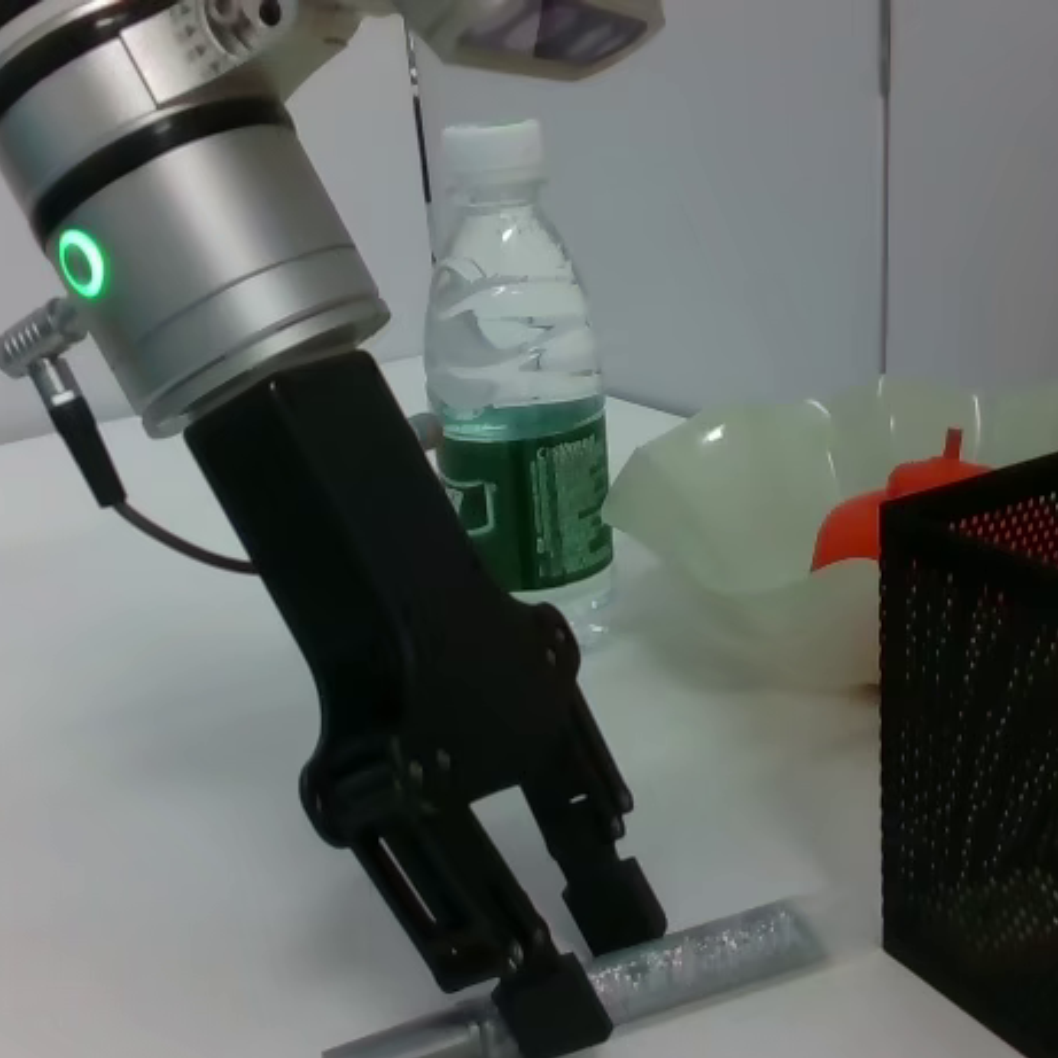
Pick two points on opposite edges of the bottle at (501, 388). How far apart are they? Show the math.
True size ~ 5.7 cm
Endpoints: (429, 397), (600, 376)
Size in the image = sqrt((600 - 429)**2 + (397 - 376)**2) = 172 px
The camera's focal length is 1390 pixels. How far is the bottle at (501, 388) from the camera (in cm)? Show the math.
Depth = focal length * true size / size in the image = 1390 * 5.7 / 172 = 46.1 cm
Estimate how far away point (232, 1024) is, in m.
0.32
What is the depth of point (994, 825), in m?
0.28
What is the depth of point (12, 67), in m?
0.25
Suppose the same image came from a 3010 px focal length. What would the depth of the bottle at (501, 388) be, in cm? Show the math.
Depth = focal length * true size / size in the image = 3010 * 5.7 / 172 = 99.8 cm
